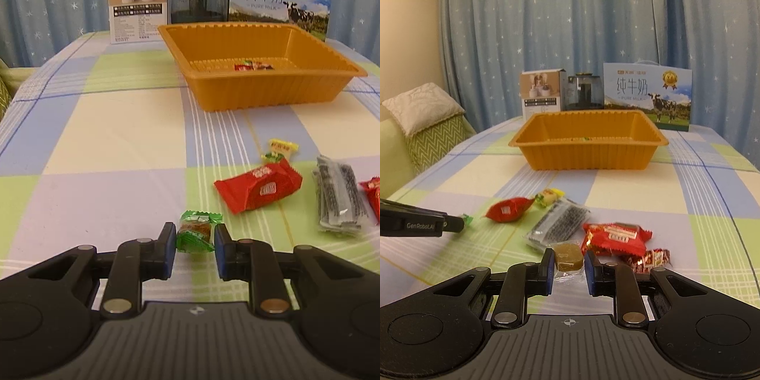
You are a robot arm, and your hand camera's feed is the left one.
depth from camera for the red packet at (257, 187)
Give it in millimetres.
Depth: 204 mm.
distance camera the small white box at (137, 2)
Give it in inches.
19.9 in from the camera.
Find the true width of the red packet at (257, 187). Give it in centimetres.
About 3.1 cm across.
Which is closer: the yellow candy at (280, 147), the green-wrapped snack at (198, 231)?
The green-wrapped snack is closest.
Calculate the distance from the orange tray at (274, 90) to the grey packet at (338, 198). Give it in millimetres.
It comes to 171 mm.
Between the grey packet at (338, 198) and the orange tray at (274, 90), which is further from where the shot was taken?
The orange tray is further away.
